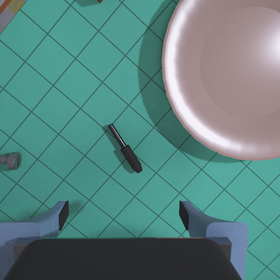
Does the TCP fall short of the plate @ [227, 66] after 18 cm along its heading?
no

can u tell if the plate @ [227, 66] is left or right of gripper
right

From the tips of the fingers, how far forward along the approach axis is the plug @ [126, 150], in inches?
3.2 in

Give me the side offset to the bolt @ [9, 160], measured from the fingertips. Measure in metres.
left: 0.119 m

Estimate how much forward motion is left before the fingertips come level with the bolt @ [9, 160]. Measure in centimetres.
7.1 cm

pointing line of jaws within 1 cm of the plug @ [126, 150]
no

